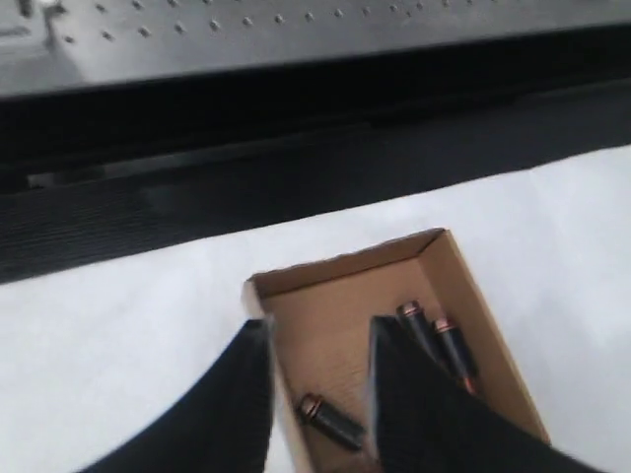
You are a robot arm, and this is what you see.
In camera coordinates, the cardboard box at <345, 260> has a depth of 30.6 cm.
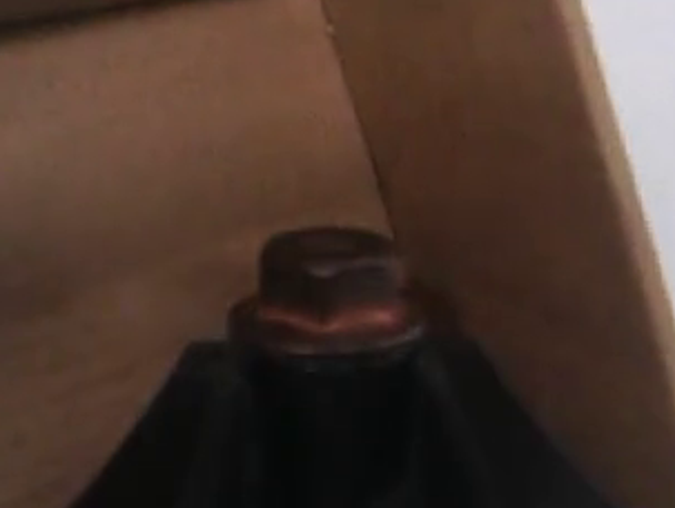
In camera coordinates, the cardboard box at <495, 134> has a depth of 13.8 cm.
